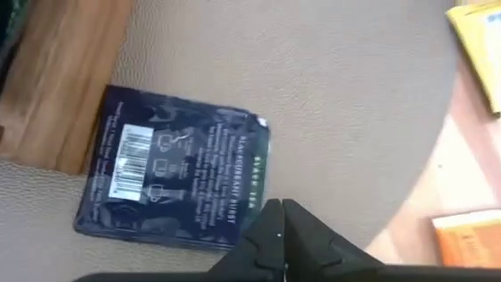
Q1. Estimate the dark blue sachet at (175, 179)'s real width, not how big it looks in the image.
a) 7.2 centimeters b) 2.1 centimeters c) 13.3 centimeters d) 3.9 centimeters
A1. a)

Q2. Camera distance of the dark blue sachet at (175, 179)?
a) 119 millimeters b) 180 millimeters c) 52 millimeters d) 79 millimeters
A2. a)

